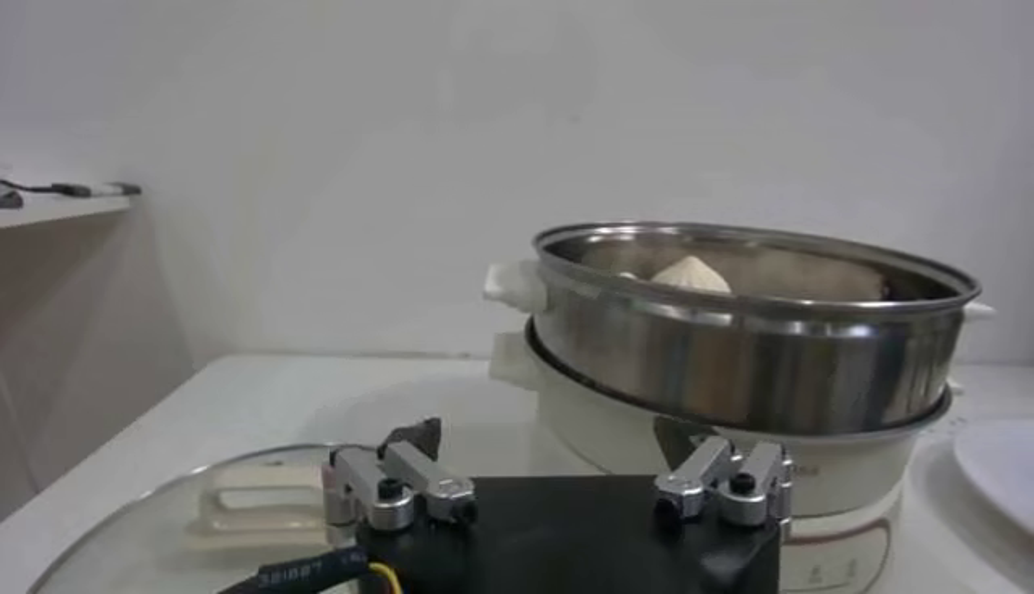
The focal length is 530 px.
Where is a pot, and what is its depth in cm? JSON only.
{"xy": [805, 355], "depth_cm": 26.4}
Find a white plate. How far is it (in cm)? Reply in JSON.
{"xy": [996, 443], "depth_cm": 52.9}
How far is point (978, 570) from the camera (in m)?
0.393
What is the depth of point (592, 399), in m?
0.323
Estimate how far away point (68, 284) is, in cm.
69.8
